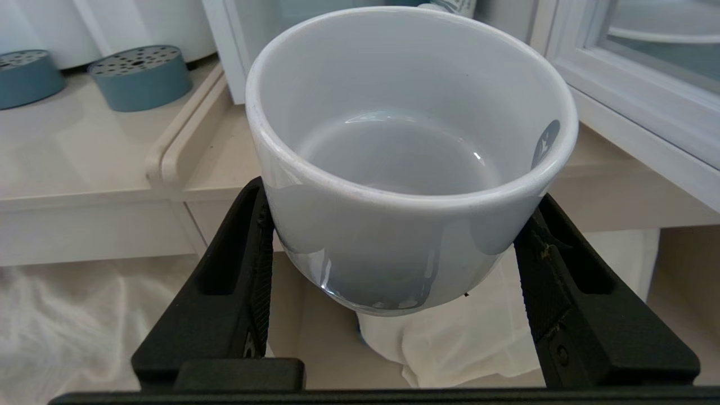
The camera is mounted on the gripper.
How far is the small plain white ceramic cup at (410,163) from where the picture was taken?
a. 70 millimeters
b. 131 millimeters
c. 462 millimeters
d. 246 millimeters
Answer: b.
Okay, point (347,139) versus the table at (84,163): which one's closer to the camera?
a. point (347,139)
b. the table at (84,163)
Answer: a.
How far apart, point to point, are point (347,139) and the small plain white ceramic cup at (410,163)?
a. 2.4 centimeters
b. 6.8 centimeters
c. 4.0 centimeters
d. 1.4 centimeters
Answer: a.
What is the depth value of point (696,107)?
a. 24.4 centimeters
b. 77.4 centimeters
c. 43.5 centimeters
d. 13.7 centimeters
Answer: a.
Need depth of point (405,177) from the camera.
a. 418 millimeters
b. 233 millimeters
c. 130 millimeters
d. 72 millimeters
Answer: c.
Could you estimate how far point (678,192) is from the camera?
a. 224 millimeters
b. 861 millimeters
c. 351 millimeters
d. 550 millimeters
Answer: c.
